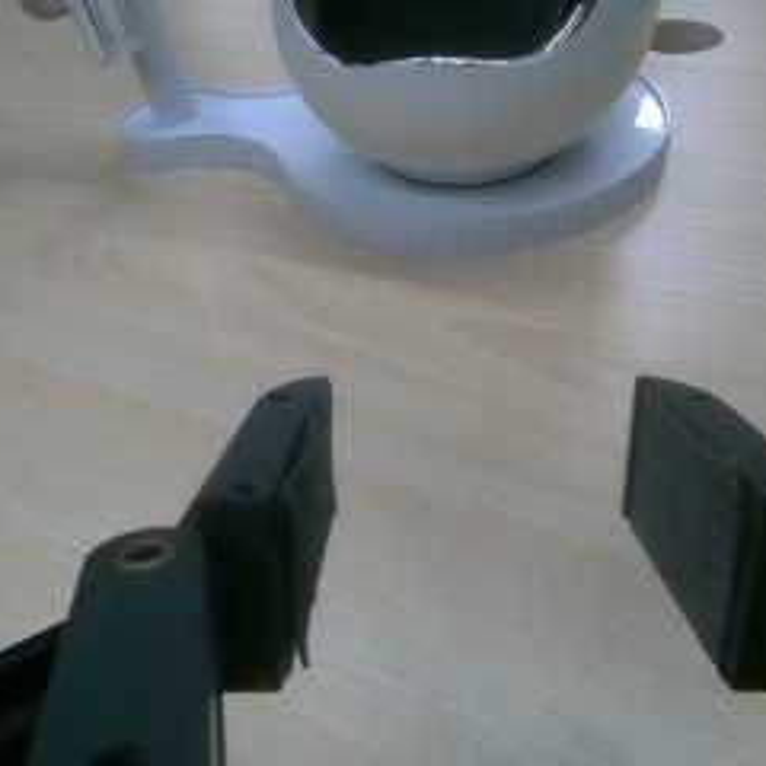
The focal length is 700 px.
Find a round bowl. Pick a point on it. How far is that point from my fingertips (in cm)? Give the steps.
Where the fingertips would meet: at (471, 423), depth: about 11.2 cm
Round bowl: at (458, 87), depth: about 20.9 cm
Ahead = object depth - fingertip depth = 20.9 - 11.2 = 9.7 cm
Right of the fingertips: about 0.4 cm
Down from the fingertips: about -9.5 cm
Straight-line distance = sqrt(ahead^2 + right^2 + down^2) = sqrt(9.7^2 + 0.4^2 + (-9.5)^2) = 13.6 cm
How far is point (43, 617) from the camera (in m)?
0.17
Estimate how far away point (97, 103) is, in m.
0.39
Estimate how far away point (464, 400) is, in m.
0.20
